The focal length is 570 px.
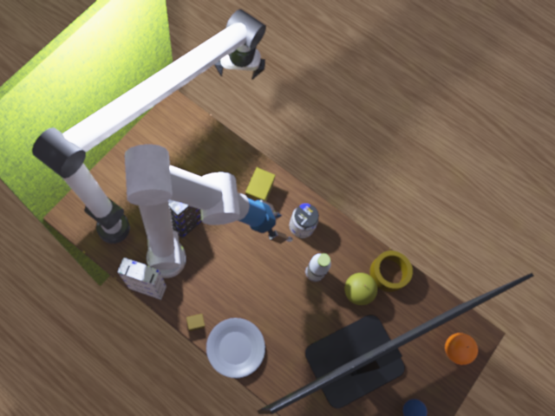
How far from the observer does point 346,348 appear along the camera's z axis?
1.477 metres

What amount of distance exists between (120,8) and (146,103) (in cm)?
24.5

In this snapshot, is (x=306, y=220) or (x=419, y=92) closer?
(x=306, y=220)

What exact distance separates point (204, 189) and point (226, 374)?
0.568 meters

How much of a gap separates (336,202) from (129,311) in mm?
995

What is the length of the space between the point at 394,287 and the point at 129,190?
2.681ft

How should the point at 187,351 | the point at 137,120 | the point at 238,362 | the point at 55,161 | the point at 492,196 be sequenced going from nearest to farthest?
the point at 55,161, the point at 238,362, the point at 137,120, the point at 187,351, the point at 492,196

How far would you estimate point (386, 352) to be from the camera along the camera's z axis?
104.9 cm

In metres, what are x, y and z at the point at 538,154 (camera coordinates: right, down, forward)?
(1.206, -0.247, 2.725)

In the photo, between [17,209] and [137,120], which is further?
[17,209]

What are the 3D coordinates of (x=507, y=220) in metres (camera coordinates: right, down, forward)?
(1.018, 0.056, 2.596)

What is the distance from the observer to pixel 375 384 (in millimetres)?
1455

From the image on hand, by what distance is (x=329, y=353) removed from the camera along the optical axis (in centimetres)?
146.9

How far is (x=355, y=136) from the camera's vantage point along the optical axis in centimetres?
266.4

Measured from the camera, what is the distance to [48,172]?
4.574ft

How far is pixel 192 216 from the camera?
1.458 metres

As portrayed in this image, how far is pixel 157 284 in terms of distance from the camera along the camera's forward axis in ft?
4.439
